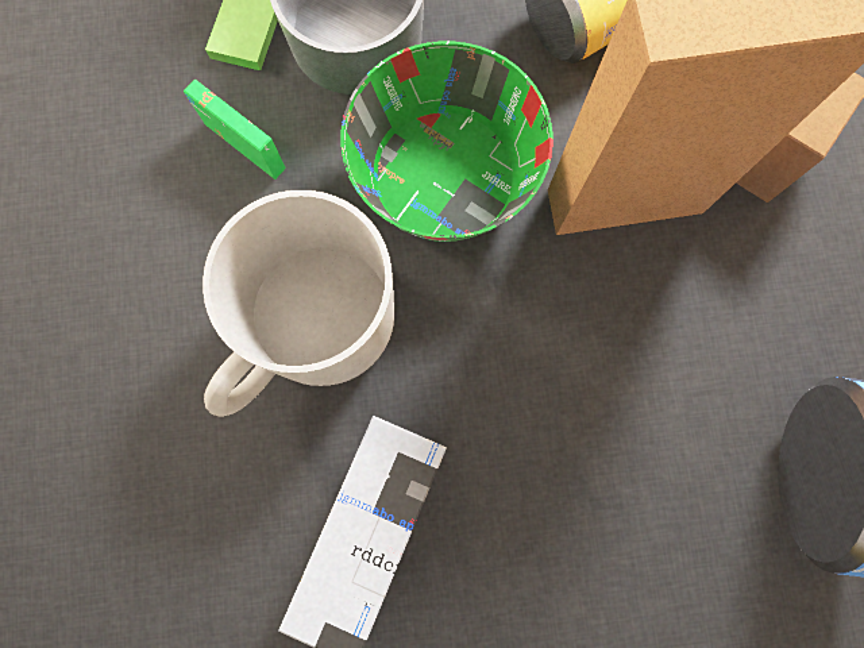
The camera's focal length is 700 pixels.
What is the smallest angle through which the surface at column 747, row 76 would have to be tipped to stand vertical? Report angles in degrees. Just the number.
0
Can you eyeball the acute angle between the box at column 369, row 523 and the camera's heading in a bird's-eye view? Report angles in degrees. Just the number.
23
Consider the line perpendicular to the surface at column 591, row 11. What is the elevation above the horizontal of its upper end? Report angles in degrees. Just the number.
49
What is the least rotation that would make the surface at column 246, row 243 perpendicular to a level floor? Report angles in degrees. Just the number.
2
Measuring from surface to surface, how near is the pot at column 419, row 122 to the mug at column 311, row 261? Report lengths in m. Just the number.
0.010
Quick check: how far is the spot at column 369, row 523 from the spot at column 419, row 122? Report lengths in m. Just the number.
0.213
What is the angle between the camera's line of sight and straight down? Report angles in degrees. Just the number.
11
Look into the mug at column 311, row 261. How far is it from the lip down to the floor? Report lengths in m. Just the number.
0.066
